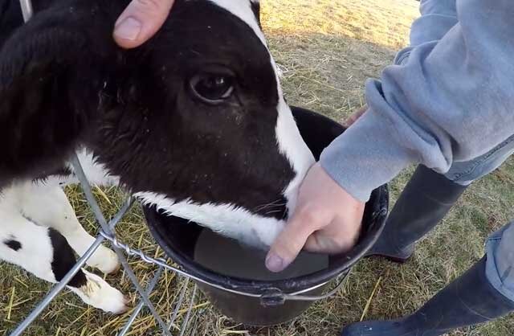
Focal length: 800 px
Seen from the camera, the metal bucket handle at (264, 297) lies at a depth of 1019 millimetres.
The camera sees pixel (181, 35) at a depth of 992 millimetres.
The distance between the lens and pixel (14, 153) is 1021 millimetres.
